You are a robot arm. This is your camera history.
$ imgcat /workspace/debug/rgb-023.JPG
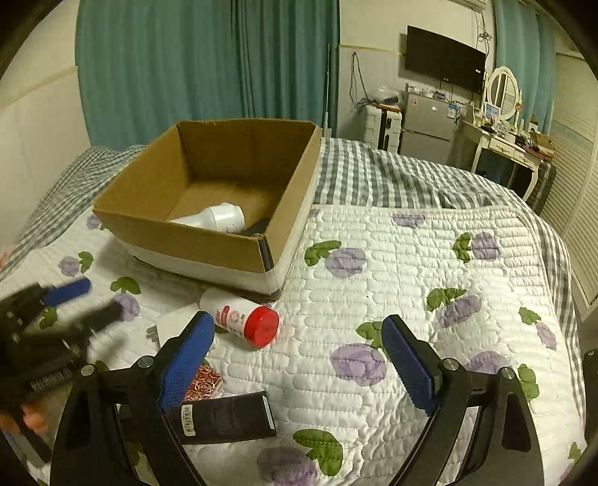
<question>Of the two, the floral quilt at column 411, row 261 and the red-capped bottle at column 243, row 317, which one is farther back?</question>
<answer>It's the floral quilt.</answer>
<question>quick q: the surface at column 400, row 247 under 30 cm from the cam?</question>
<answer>yes</answer>
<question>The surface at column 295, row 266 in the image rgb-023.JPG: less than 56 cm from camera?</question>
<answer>yes</answer>
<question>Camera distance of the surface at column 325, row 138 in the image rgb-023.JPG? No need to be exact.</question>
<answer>45 cm.</answer>
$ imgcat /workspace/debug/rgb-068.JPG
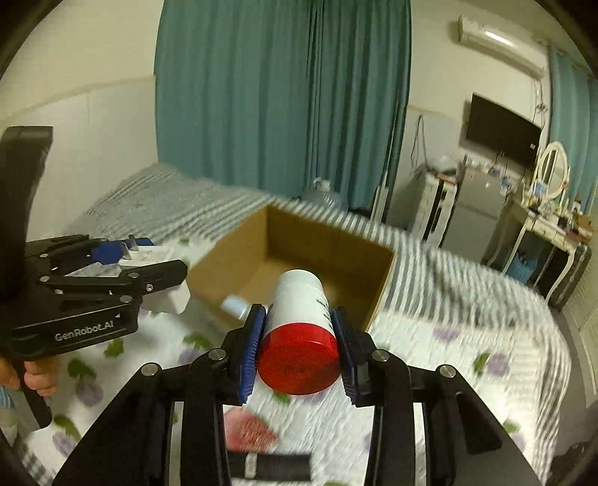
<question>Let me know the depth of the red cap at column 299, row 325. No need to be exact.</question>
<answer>9 cm from the camera.</answer>
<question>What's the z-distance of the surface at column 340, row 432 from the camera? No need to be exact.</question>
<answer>It's about 21 cm away.</answer>
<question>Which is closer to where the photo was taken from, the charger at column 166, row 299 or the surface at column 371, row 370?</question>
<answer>It's the surface at column 371, row 370.</answer>
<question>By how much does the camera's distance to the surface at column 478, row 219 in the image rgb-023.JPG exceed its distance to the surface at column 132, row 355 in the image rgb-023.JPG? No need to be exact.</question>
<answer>That's about 7 cm.</answer>
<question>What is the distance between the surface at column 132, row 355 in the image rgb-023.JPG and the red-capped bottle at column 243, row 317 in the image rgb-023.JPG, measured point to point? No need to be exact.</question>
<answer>Looks like 14 cm.</answer>
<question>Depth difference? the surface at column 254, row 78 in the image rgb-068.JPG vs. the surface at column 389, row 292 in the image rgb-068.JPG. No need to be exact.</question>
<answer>Approximately 83 cm.</answer>
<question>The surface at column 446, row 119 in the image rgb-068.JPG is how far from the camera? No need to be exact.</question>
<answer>I'd estimate 140 cm.</answer>
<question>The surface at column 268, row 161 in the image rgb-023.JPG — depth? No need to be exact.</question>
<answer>It's about 31 cm away.</answer>
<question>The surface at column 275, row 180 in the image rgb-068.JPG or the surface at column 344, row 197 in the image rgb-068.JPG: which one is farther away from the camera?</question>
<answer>the surface at column 344, row 197 in the image rgb-068.JPG</answer>
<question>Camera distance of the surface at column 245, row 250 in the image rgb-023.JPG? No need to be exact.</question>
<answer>I'd estimate 16 cm.</answer>
